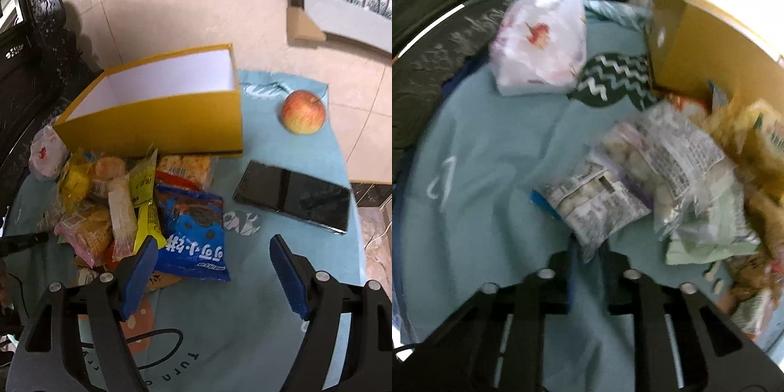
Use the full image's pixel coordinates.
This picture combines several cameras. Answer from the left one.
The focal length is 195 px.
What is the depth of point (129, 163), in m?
0.299
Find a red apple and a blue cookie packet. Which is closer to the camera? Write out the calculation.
Red apple: at (304, 111), depth ≈ 26.5 cm
Blue cookie packet: at (192, 231), depth ≈ 19.2 cm
Compare the depths: 19.2 < 26.5
Closer: blue cookie packet
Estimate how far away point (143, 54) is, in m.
0.425
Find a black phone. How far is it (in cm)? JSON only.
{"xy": [292, 197], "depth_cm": 24.5}
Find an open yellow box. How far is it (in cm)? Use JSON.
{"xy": [161, 115], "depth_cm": 23.1}
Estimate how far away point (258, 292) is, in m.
0.191
